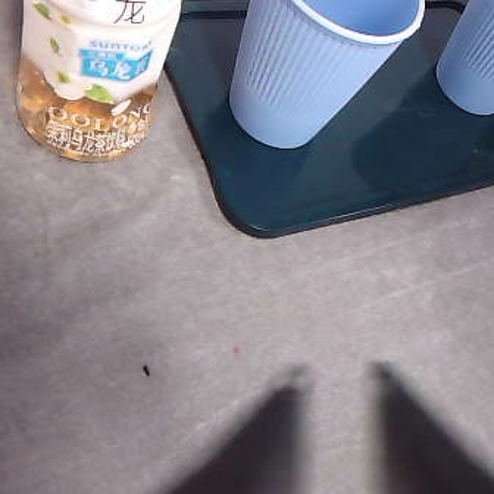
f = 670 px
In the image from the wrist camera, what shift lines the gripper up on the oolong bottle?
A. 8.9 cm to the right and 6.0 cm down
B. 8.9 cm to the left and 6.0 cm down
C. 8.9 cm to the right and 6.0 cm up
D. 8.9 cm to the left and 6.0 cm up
D

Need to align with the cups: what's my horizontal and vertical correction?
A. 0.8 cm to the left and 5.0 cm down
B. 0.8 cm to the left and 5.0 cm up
B

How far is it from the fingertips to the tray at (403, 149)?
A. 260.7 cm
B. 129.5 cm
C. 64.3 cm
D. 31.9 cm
D

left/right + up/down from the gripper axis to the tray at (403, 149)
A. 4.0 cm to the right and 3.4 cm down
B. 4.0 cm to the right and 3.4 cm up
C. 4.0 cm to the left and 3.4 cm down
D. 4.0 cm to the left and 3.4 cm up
A

